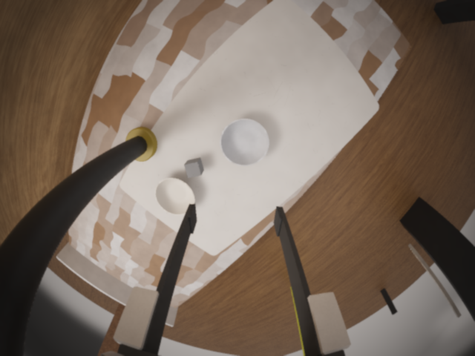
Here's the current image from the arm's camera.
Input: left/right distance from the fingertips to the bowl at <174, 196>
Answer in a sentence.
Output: I need to move sideways to line up with the bowl at <174, 196>, and the move is 17.7 cm to the left.
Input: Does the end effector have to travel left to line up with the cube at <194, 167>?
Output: Yes.
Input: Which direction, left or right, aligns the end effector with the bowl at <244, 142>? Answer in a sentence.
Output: The side of the gripper that the bowl at <244, 142> is on is the right.
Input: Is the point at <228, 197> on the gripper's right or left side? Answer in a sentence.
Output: From the hand's current position, the point at <228, 197> is to the left.
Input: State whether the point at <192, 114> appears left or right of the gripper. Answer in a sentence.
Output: In this image, the point at <192, 114> sits on the gripper's left.
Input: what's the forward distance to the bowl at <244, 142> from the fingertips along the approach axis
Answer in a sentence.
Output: The approach-axis offset between the TCP and the bowl at <244, 142> is 30.4 cm.
